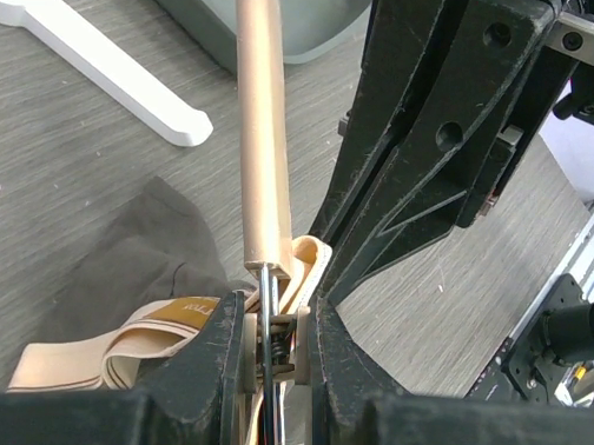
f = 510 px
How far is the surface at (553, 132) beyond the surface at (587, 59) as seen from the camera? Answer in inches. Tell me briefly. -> Approximately 25.3 inches.
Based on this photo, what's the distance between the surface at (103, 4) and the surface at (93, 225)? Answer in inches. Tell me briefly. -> Looks like 8.0 inches.
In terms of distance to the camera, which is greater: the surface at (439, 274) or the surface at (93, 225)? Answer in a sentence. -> It would be the surface at (439, 274).
